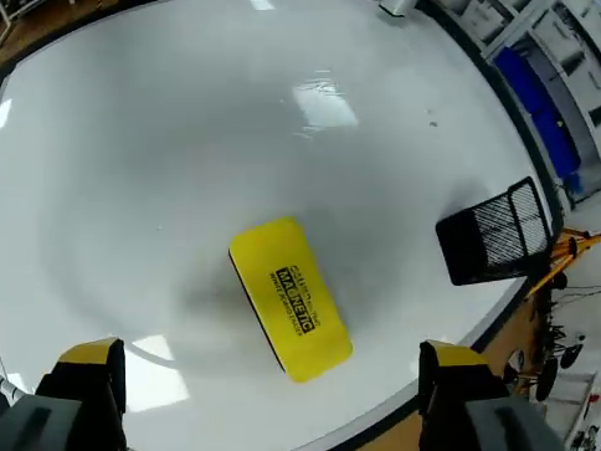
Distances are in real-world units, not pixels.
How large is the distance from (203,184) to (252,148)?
0.05m

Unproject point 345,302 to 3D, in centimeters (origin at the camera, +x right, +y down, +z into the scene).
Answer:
(3.7, 6.1, 20.0)

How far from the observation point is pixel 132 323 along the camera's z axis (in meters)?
0.15

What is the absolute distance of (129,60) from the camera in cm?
20.5

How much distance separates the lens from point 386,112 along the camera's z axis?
0.27m

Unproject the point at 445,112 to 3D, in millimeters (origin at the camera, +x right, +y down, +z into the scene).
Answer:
(210, -160, 307)

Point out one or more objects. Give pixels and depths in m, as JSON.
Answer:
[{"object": "eraser", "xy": [291, 296], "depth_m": 0.164}]

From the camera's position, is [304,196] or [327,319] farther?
[304,196]

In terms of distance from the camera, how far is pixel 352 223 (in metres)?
0.22

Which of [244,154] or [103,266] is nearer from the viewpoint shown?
[103,266]

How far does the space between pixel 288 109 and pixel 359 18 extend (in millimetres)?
277

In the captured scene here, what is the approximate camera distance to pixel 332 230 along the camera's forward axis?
0.696 feet

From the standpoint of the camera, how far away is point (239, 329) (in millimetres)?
173

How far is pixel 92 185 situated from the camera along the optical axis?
0.546 feet

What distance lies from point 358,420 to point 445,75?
0.50 metres

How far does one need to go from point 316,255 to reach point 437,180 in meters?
0.17

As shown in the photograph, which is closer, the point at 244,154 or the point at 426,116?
the point at 244,154

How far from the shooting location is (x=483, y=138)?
1.068 ft
